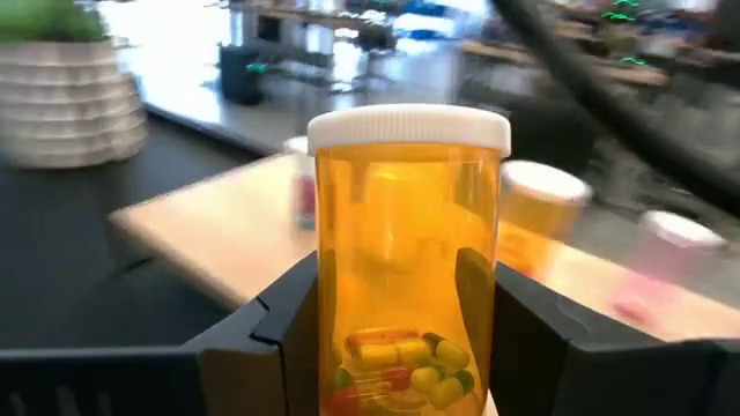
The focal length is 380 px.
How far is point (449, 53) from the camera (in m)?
3.806
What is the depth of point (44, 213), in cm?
31.9
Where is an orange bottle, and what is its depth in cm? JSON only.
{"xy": [407, 260], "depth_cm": 7.3}
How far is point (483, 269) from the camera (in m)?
0.079
